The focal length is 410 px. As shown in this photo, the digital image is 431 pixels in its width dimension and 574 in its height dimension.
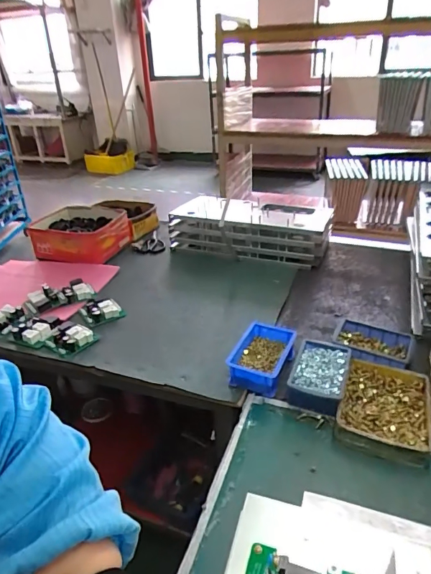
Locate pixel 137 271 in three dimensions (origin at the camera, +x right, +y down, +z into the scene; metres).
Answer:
(-0.222, -0.044, 1.180)

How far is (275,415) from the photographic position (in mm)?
722

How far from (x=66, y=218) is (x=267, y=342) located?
86.5 centimetres

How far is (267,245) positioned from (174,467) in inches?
28.13

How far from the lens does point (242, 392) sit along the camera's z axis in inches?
30.17

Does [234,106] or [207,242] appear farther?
[234,106]

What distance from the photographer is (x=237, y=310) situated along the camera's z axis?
39.42 inches

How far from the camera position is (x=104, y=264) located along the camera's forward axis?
1.20 meters

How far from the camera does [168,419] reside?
4.309 feet

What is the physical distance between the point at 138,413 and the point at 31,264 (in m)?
0.58

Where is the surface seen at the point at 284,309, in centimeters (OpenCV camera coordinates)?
(17.1, 5.6, 102.2)

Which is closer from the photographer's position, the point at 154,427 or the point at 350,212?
the point at 154,427

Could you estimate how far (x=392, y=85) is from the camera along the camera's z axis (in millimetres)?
2289

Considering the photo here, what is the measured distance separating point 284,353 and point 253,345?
0.07 m

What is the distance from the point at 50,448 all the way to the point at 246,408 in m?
0.47

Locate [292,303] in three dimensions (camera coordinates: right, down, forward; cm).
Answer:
(19.2, 4.2, 104.0)

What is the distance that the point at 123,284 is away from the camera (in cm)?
110.7

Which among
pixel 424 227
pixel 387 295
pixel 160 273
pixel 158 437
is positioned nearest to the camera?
pixel 424 227

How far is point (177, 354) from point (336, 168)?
2.19 metres

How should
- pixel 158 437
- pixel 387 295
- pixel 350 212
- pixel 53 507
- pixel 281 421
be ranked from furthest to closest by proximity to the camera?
pixel 350 212, pixel 158 437, pixel 387 295, pixel 281 421, pixel 53 507

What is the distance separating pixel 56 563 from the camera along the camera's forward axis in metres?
0.27

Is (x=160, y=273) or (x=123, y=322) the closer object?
(x=123, y=322)

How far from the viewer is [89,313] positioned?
0.97m
